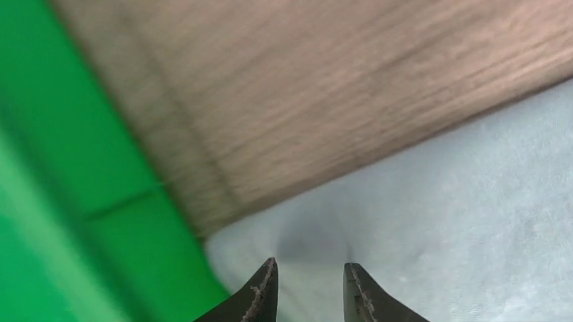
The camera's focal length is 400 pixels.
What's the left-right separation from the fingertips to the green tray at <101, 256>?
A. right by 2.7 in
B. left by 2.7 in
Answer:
B.
